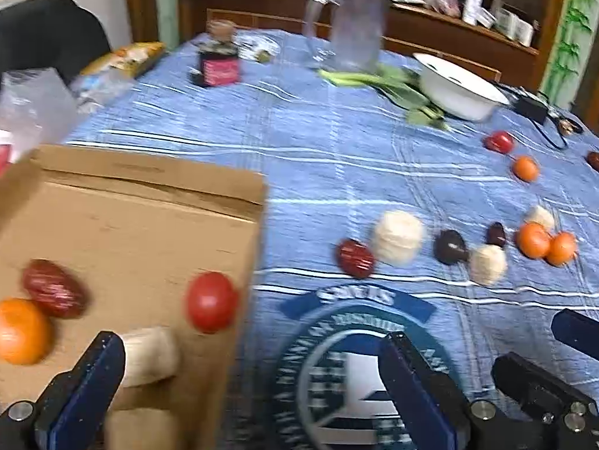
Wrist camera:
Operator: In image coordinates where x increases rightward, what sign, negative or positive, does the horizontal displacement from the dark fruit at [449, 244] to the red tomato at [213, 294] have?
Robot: negative
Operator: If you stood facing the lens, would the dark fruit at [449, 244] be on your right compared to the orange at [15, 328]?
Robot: no
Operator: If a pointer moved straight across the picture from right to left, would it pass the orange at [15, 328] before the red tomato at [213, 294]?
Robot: no
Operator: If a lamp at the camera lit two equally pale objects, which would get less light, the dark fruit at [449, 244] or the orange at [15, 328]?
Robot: the dark fruit
